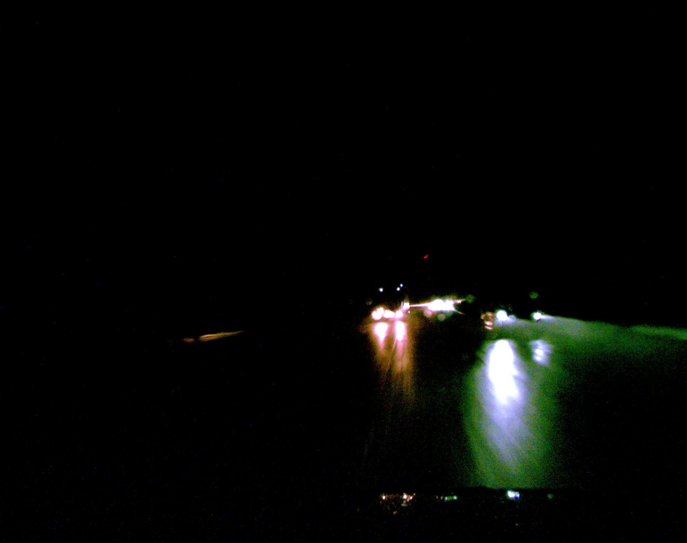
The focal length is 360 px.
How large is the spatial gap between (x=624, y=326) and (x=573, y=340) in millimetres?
2228

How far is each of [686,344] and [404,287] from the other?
32.3m

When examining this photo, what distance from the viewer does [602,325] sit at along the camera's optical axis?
1336 centimetres

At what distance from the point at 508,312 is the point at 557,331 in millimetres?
2788

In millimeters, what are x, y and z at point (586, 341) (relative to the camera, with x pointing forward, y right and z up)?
(12848, 9847, -2782)

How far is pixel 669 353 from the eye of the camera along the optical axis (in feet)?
30.2

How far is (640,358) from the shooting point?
876 cm

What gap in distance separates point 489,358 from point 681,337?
5.78 metres

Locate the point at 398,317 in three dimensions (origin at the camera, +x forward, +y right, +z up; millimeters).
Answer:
(36956, 5777, -4811)

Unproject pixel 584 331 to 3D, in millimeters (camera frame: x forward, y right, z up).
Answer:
(14629, 11052, -2691)

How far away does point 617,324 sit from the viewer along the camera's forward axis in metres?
12.2

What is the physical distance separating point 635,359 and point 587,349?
255 cm

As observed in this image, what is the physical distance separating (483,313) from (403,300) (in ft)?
60.1

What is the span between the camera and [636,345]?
1085 centimetres

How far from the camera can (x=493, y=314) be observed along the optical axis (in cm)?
1872

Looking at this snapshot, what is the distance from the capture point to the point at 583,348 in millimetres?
10984

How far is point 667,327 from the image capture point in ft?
31.5

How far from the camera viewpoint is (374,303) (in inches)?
2051
